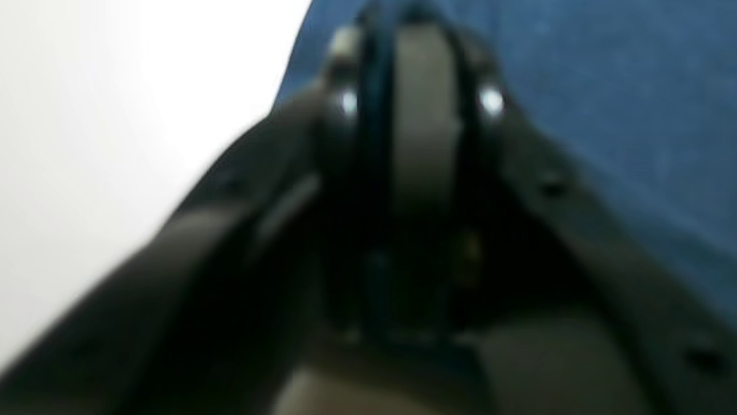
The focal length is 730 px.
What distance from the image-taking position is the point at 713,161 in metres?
0.208

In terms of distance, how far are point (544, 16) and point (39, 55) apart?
14.3 centimetres

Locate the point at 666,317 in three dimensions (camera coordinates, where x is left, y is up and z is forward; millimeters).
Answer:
(-27, -10, 68)

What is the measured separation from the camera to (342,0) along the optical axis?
20.7 centimetres

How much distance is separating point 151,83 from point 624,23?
140 mm

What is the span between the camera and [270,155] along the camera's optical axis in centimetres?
9.1

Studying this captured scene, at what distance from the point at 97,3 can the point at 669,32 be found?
6.64 inches

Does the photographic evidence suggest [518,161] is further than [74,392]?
Yes

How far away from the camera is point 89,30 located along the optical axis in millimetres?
197

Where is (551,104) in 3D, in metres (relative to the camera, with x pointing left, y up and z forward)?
(-0.052, 0.030, 0.206)

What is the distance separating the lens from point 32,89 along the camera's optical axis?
19.1 centimetres

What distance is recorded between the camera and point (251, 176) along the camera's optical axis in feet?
0.287

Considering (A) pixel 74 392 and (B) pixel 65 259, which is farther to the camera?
(B) pixel 65 259

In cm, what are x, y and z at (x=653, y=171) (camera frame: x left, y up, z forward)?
(-8.1, 1.1, 20.5)

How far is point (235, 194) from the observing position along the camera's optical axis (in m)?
0.084

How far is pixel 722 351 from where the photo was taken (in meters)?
0.065

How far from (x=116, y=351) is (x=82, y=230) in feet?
0.422

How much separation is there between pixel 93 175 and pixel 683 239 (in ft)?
0.518

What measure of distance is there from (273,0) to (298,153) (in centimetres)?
12.7

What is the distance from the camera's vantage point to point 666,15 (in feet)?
0.718

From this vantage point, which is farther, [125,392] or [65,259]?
[65,259]

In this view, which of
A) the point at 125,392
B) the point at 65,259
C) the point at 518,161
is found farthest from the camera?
the point at 65,259

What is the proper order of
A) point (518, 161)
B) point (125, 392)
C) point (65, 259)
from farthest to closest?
point (65, 259) → point (518, 161) → point (125, 392)
